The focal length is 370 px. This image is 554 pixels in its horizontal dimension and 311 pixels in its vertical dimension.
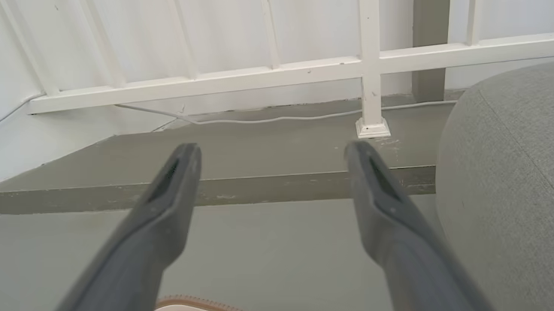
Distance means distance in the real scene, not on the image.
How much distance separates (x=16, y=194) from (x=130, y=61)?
468 mm

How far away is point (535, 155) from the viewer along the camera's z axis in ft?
1.155

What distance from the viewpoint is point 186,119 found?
1.101 meters

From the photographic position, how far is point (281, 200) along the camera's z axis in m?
0.836

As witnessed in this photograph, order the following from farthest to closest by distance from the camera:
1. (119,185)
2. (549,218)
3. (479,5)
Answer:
(119,185) > (479,5) > (549,218)

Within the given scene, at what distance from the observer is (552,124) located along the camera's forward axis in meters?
0.362

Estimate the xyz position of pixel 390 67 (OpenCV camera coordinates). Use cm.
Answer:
(24.0, -18.4, 78.0)

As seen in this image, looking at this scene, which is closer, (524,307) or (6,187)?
(524,307)

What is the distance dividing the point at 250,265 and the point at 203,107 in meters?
0.583

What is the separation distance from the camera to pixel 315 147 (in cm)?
86.8

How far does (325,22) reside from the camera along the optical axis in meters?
0.966

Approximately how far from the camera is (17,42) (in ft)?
2.778

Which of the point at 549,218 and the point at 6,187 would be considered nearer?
the point at 549,218

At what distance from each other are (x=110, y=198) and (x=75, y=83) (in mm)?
338

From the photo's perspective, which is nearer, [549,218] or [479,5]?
[549,218]

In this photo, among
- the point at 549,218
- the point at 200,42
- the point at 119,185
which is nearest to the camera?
the point at 549,218

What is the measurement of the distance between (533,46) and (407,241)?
0.834m

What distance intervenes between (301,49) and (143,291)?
99.8cm

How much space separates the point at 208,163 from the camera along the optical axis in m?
0.874

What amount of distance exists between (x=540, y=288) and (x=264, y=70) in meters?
0.630

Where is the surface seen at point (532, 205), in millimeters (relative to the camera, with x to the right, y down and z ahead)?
(222, 43, 332)

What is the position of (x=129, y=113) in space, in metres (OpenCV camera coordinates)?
(-0.441, -0.123, 1.080)

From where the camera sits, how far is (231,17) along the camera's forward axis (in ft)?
3.230
